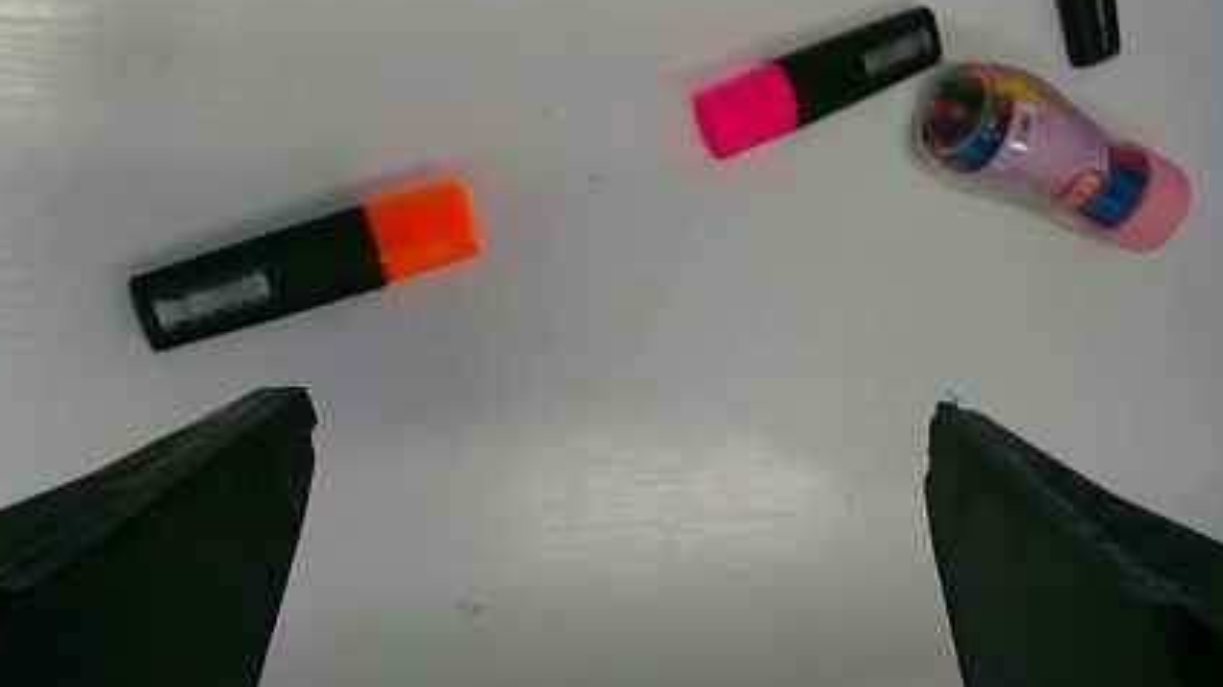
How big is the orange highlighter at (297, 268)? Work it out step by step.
Real span ≈ 10.3 cm
Edge pixels: (141, 319), (471, 213)
Apparent span = √((471 − 141)² + (319 − 213)²) = 347 px
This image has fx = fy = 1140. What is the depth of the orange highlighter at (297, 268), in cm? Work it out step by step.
Distance from the camera = focal length × real span / apparent span = 1140 × 10.3 / 347 = 33.8 cm
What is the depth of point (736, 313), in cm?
43.2
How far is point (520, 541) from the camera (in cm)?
41.2
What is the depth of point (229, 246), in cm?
34.2
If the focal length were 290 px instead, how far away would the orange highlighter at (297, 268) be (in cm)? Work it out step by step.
Distance from the camera = focal length × real span / apparent span = 290 × 10.3 / 347 = 8.6 cm
